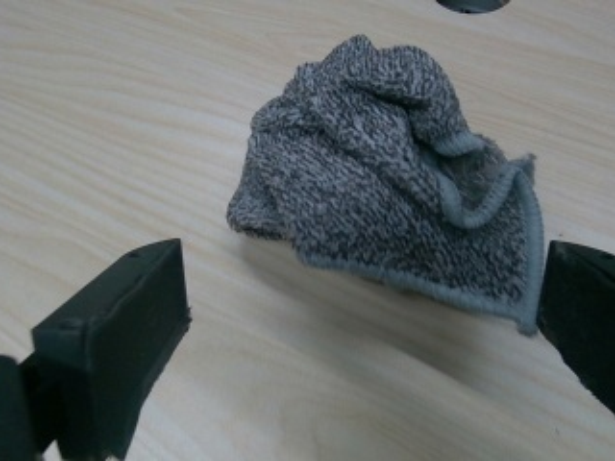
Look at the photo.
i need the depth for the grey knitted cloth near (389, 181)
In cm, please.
11.8 centimetres.
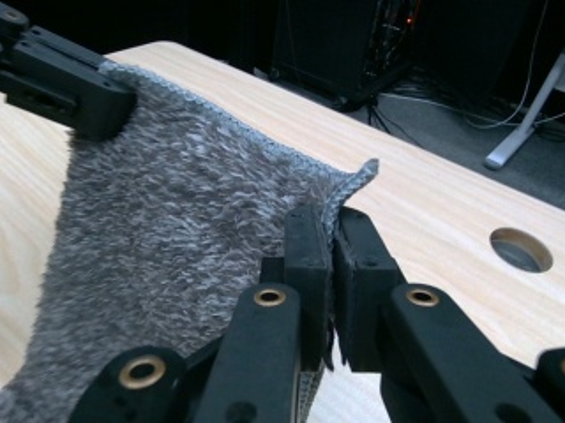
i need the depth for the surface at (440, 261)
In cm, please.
29.6 centimetres.
